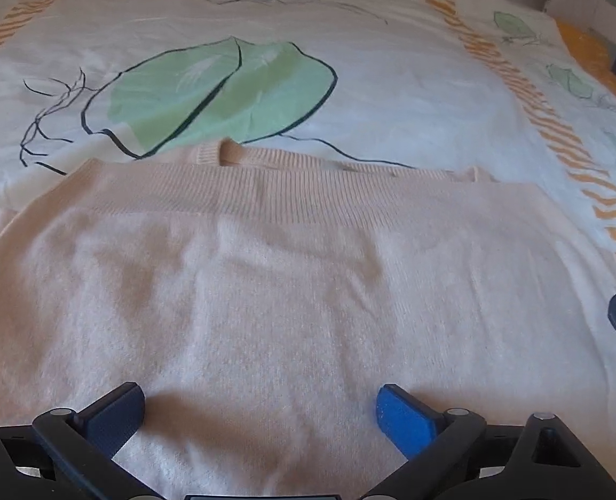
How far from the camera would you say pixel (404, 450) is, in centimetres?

about 10.9 cm

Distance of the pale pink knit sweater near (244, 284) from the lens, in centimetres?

about 17.9 cm

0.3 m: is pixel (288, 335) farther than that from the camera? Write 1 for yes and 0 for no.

0

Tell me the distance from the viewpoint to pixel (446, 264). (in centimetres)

about 20.4 cm

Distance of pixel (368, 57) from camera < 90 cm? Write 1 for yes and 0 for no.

1

